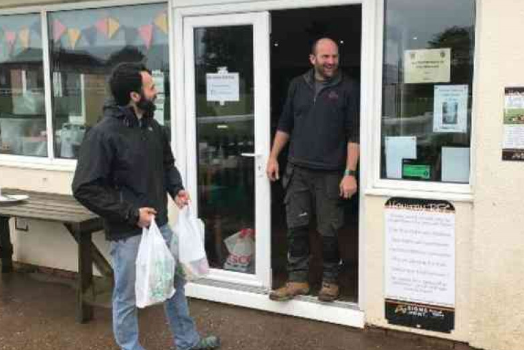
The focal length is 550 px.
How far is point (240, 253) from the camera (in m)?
4.441
